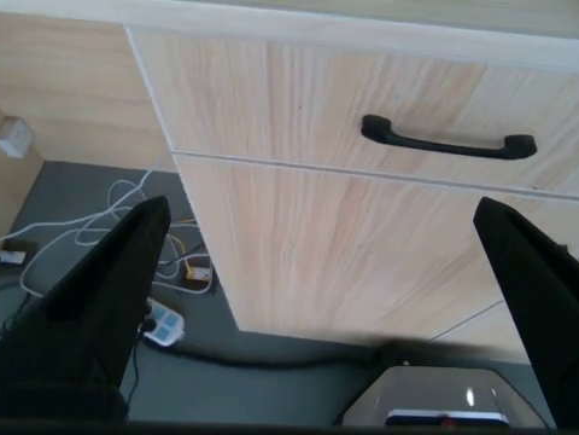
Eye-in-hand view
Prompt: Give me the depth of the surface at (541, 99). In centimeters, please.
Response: 26.0

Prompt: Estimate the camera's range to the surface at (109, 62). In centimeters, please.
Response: 79.9

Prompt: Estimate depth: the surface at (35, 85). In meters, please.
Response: 0.877

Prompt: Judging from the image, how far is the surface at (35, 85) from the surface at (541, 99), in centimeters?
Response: 96.7

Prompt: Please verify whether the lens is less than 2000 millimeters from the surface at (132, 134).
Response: yes

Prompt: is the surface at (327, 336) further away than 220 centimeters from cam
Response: no

